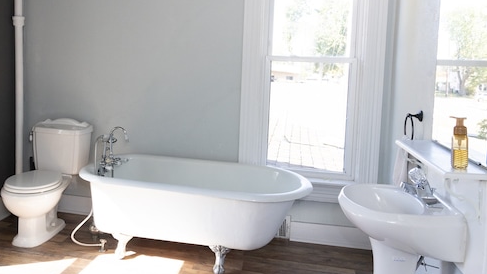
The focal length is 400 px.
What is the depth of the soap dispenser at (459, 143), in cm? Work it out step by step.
Opposite edges: (460, 116), (459, 169)
Physical span ≈ 21.0 cm
Apparent span = √((460 − 459)² + (169 − 116)²) = 53 px
Distance = focal length × physical span / apparent span = 400 × 21.0 / 53 = 158.5 cm
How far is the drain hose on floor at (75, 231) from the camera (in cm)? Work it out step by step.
Opposite edges: (86, 215), (103, 251)
Physical span ≈ 29.1 cm
Apparent span = √((103 − 86)² + (251 − 215)²) = 40 px
Distance = focal length × physical span / apparent span = 400 × 29.1 / 40 = 291.0 cm
